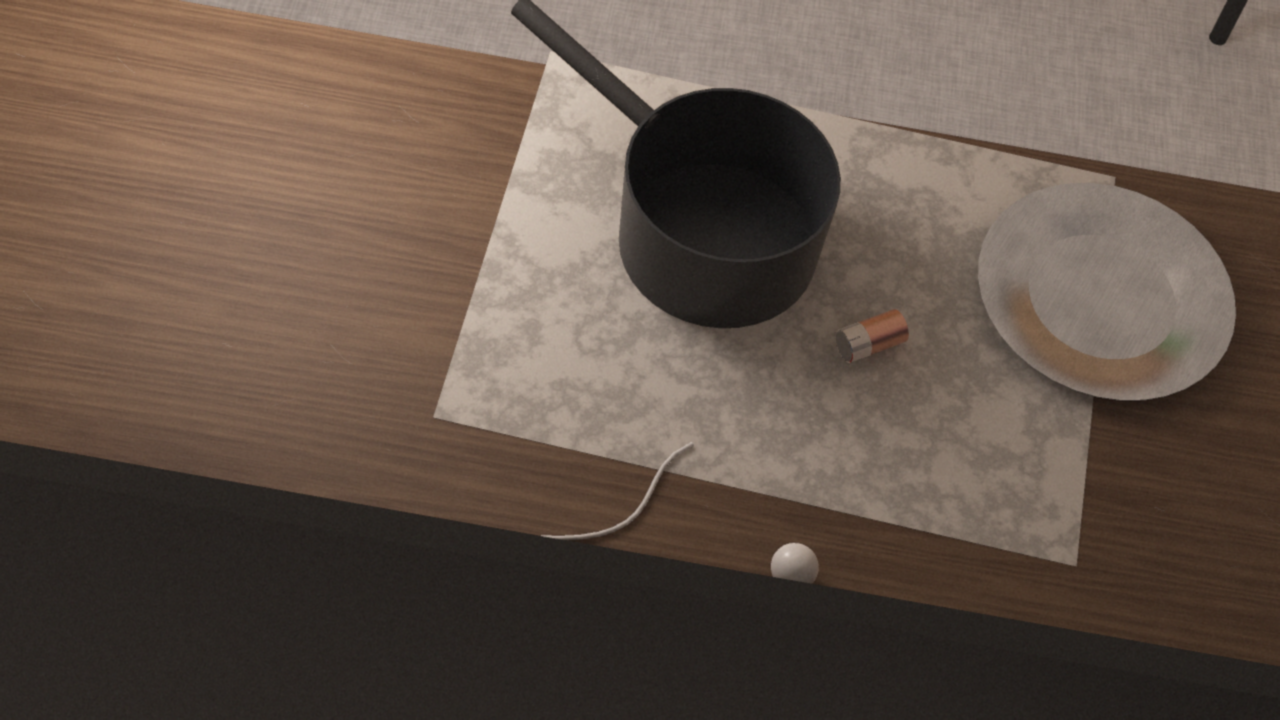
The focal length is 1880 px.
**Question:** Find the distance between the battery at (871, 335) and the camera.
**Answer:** Roughly 1.75 m.

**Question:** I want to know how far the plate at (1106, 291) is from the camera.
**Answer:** Roughly 1.83 m.

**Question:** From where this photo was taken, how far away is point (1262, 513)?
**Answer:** Roughly 1.72 m.

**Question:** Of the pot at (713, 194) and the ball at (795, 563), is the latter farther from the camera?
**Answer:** No.

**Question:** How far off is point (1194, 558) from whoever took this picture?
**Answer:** Roughly 1.69 m.

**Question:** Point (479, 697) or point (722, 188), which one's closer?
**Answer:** Point (479, 697).

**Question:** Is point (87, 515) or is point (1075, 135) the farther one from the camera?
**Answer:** Point (1075, 135).

